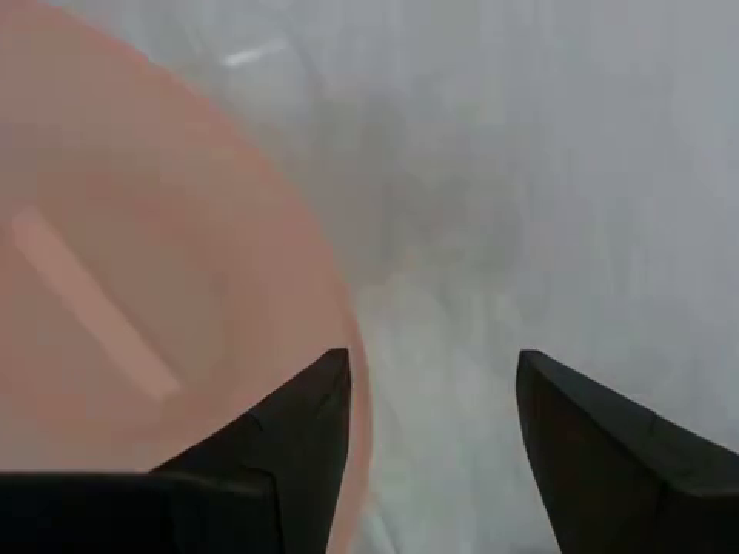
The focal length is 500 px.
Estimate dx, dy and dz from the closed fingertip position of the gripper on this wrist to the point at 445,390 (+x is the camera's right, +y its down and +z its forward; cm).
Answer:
(0.9, 1.5, 4.3)

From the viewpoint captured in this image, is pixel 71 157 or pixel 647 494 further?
pixel 71 157

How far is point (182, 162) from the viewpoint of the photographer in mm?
138

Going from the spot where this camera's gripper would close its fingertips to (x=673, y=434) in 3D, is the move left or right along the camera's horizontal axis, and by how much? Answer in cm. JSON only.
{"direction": "right", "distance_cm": 2.7}

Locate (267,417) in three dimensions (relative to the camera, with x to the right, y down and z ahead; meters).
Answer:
(-0.015, 0.020, 0.072)

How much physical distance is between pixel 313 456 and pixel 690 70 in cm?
13.6

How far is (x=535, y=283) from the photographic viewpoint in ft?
0.474

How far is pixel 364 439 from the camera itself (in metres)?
0.155

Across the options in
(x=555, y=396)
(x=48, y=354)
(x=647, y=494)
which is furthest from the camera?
(x=48, y=354)

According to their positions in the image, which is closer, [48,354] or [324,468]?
[324,468]

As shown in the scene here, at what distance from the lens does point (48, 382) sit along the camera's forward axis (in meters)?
0.152

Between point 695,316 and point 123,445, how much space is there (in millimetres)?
177

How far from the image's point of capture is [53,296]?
0.481 ft

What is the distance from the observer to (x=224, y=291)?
5.70 inches

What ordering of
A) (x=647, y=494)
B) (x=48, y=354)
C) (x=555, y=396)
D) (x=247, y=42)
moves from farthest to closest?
(x=48, y=354), (x=247, y=42), (x=555, y=396), (x=647, y=494)

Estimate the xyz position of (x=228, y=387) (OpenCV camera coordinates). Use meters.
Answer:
(-0.042, 0.033, 0.151)

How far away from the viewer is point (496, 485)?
0.526ft

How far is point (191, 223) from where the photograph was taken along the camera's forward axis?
0.463ft

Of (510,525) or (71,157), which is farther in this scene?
(510,525)

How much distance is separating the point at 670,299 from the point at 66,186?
0.575 feet

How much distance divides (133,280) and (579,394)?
12.2cm

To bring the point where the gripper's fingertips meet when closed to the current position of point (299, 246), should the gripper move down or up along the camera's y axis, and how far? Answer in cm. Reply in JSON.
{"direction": "up", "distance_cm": 2.8}

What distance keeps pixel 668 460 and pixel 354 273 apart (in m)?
0.096

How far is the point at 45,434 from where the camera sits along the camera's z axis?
155 mm

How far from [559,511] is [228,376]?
3.94 inches

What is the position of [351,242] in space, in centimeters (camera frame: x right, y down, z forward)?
(-0.5, -1.0, 14.1)

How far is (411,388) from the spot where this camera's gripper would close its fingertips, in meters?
0.045
